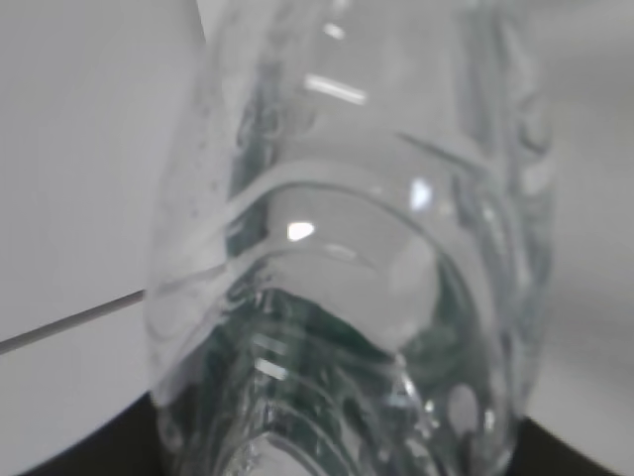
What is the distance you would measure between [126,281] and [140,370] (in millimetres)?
67

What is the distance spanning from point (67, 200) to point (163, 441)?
29.4 cm

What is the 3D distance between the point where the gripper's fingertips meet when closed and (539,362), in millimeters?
149

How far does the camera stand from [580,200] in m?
0.19

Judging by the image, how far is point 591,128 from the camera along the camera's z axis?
0.18 meters

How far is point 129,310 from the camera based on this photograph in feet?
1.15

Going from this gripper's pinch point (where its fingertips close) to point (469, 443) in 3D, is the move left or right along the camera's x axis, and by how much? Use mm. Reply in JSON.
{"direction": "right", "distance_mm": 22}

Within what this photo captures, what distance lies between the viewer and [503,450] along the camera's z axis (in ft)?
0.24

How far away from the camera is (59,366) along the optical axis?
326 mm

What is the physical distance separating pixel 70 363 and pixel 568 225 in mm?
311

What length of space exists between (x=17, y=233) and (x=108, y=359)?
0.10 metres

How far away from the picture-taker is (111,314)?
0.34 m

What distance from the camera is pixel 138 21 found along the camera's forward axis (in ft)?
1.16

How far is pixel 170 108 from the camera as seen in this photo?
366mm

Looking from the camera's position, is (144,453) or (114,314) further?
(114,314)

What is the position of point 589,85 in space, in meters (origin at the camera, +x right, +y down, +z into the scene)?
(0.099, -0.049, 0.179)

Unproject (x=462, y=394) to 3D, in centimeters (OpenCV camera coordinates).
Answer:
(2.6, 3.1, 8.8)

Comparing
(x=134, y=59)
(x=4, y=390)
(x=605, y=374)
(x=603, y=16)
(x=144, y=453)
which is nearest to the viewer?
(x=144, y=453)

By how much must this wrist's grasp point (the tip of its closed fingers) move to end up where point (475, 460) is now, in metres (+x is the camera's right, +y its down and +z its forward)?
(0.022, 0.005, -0.045)

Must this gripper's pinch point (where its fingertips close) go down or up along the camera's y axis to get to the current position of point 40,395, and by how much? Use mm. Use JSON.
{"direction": "down", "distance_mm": 81}

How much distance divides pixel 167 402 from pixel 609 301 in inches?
7.06

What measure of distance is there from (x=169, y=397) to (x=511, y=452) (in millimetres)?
55

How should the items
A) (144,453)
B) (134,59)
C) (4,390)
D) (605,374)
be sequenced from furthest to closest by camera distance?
1. (134,59)
2. (4,390)
3. (605,374)
4. (144,453)

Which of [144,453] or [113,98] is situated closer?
[144,453]

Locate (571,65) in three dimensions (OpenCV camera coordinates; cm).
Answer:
(9.4, -5.8, 18.3)

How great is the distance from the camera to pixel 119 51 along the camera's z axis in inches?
13.60

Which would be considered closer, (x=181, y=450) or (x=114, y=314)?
(x=181, y=450)
